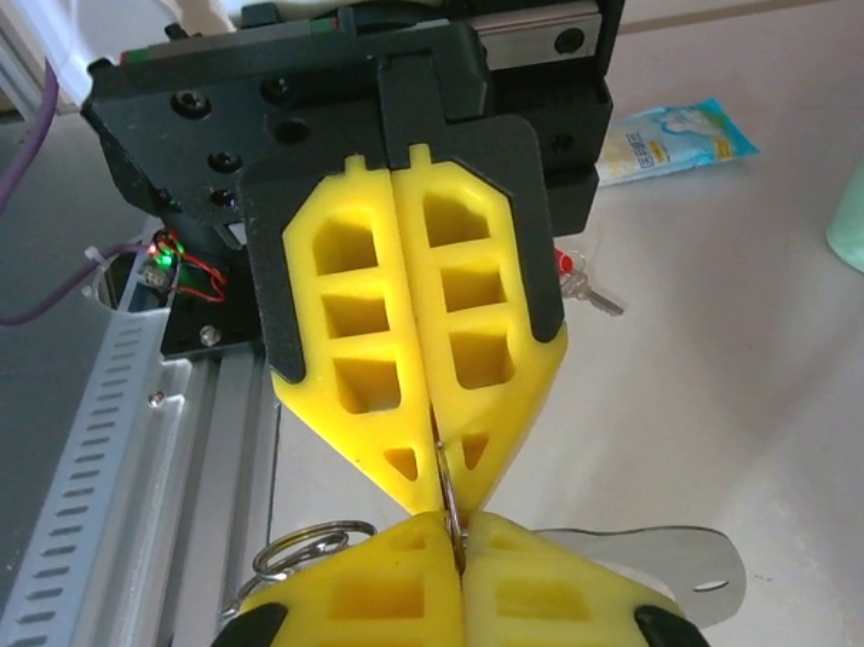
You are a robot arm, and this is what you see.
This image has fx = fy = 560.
Q: in the gripper frame, how should the end effector translate to align with the blue-printed packet? -> Right by 0.155 meters and up by 0.017 meters.
Depth of the blue-printed packet from the viewer? -> 0.431 meters.
